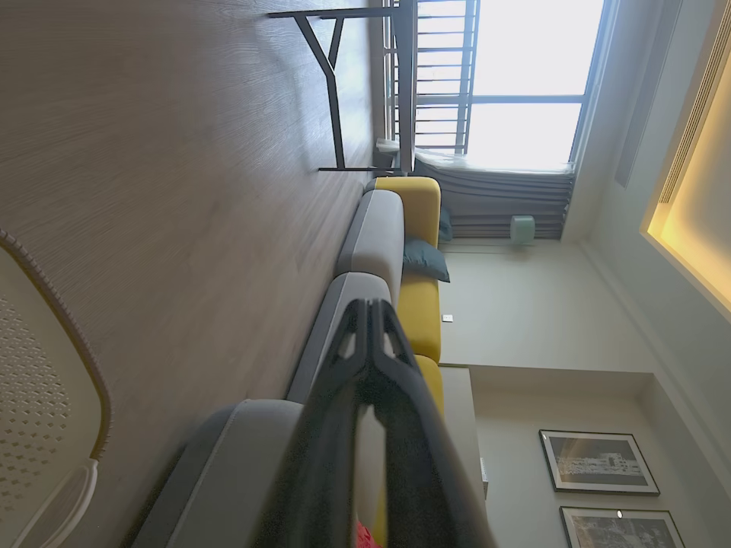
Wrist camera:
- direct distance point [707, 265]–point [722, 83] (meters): 1.17
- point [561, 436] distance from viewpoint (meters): 2.25
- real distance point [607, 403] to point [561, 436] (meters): 0.45
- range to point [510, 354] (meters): 2.54
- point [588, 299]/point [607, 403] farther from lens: point [588, 299]
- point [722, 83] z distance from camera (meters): 2.14
